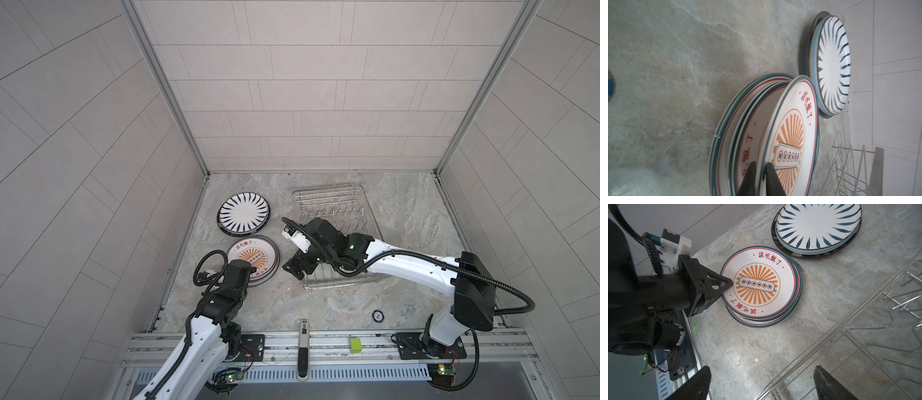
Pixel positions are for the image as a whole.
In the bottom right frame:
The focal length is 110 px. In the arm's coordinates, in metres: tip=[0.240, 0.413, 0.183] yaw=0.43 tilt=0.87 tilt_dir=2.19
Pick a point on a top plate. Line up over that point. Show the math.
Top plate: pixel (760, 299)
Going straight down, the gripper lands at: (776, 362)
Offset right in the picture: about -0.032 m
Offset up in the picture: about 0.131 m
Picture right, in the arm's axes = (cos(yaw), sin(yaw)) = (cos(0.43), sin(0.43)) = (0.909, 0.417)
Picture up, in the arm's axes = (-sin(yaw), cos(yaw)) = (-0.417, 0.909)
Move = offset right * picture right + offset up * picture up = -0.032 * (0.909, 0.417) + 0.131 * (-0.417, 0.909) = (-0.084, 0.106) m
Goal = tip + move = (0.240, 0.413) + (-0.084, 0.106) = (0.156, 0.519) m
Length of the move = sqrt((-0.084)^2 + 0.106^2) = 0.135 m
Lined up to begin with (within 0.02 m)? 0.135 >= 0.02, so no
